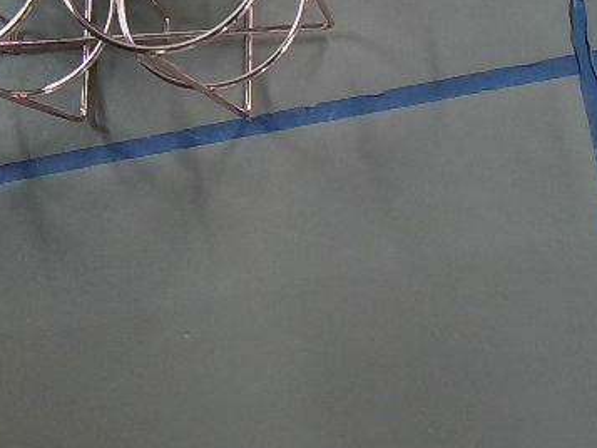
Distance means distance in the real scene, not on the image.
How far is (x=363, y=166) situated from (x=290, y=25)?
0.082 metres

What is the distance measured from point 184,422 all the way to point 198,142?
0.447ft

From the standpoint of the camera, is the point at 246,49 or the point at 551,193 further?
the point at 246,49

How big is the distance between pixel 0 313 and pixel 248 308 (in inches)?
5.11

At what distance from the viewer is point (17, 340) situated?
409 millimetres

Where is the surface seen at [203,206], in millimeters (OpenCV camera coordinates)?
(-47, -9, 393)

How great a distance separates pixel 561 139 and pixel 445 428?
14.5 cm

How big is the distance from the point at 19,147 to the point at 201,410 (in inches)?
6.53

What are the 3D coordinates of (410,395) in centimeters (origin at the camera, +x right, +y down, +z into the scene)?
(5.2, 7.9, 36.6)

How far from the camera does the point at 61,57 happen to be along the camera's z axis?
1.362 feet

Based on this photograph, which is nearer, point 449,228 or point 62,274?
point 449,228

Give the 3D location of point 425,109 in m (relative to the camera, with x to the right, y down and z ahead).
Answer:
(0.062, -0.056, 0.372)

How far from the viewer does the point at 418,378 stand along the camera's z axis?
36.6 cm

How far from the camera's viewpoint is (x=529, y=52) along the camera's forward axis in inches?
14.30

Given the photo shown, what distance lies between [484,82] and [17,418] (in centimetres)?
28.4

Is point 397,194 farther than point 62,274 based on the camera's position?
No

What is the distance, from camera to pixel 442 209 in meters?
0.368

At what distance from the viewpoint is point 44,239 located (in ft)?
1.343

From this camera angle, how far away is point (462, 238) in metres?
0.365

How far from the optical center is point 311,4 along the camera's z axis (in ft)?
1.273

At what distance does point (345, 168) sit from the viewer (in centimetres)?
37.9
